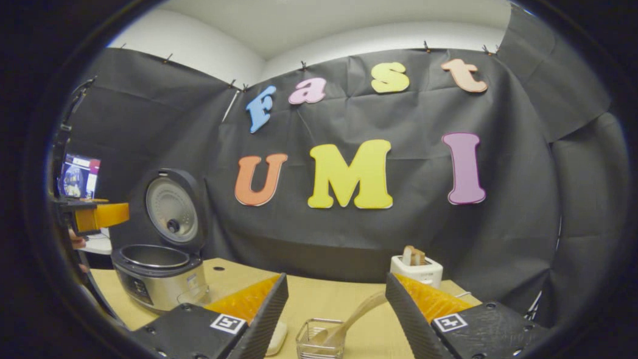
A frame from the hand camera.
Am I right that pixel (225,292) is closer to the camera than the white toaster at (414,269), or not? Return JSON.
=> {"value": false}
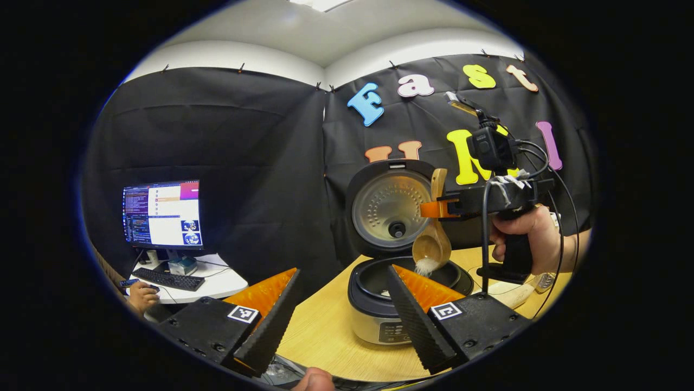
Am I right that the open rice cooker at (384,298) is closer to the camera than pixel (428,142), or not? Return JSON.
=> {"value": true}
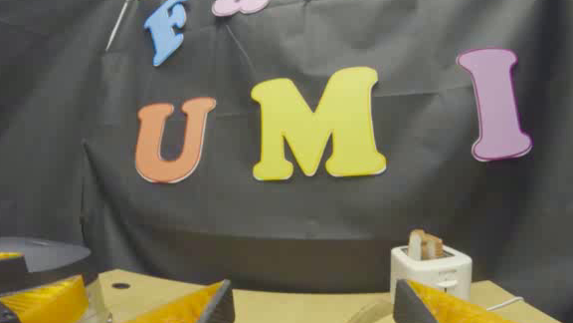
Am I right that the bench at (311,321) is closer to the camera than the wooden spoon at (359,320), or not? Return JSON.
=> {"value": false}
